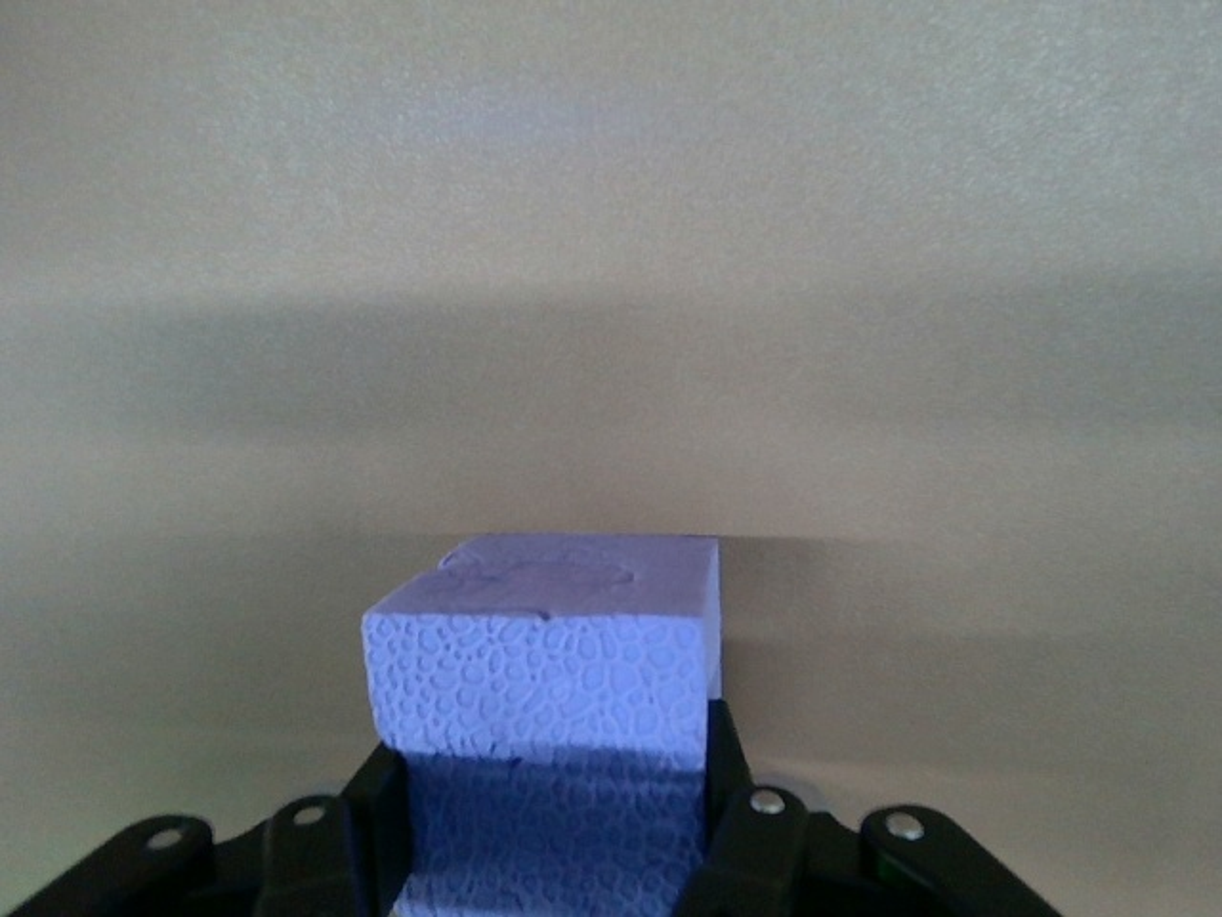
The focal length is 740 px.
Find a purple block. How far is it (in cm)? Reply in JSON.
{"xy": [545, 669], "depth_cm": 12.5}
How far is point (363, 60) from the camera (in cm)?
15.1
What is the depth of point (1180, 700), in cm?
16.9
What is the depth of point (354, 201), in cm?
16.0
